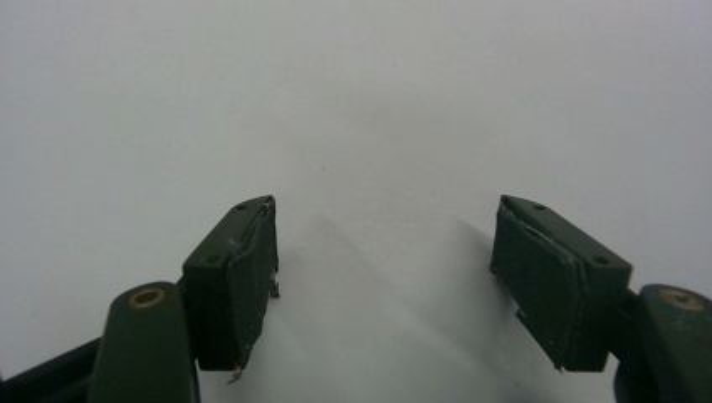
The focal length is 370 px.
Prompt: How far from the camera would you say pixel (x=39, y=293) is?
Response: approx. 0.107m

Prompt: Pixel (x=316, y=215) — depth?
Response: approx. 0.116m

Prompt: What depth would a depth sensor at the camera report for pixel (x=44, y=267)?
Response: approx. 0.110m

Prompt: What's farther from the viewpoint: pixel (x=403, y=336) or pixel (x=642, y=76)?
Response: pixel (x=642, y=76)

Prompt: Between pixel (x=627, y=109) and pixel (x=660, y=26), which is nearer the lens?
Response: pixel (x=627, y=109)

